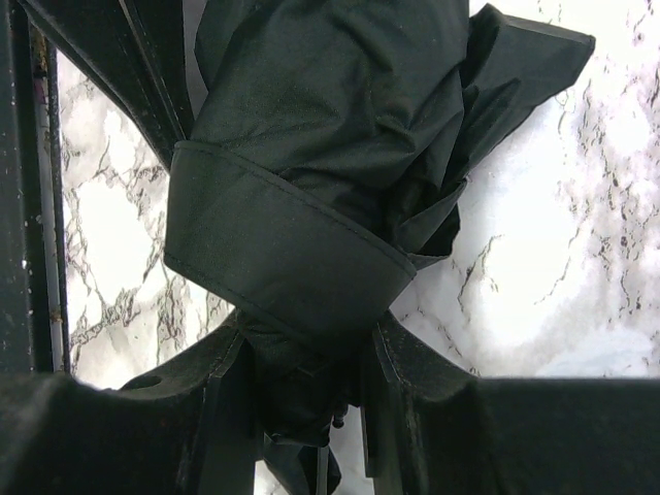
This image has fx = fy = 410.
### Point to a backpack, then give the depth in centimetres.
I can't tell, because I don't see any backpack.

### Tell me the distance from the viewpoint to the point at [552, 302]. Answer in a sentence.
The camera sees the point at [552, 302] at a depth of 13.9 centimetres.

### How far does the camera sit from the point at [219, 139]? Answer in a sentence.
From where the picture was taken, the point at [219, 139] is about 9.8 centimetres away.

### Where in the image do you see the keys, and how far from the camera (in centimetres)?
I can't find the keys in this picture.

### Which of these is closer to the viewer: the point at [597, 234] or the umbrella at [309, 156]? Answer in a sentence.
Of the point at [597, 234] and the umbrella at [309, 156], the lower depth value goes to the umbrella at [309, 156].

